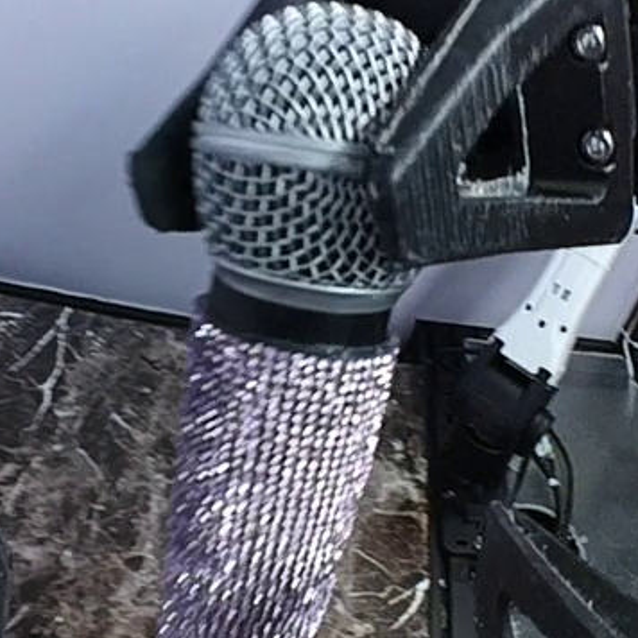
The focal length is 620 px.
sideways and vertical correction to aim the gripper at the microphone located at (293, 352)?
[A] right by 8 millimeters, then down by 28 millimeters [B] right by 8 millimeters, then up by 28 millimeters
[B]
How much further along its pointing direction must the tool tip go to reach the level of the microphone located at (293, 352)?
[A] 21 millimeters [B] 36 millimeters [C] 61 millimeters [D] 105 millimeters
[A]
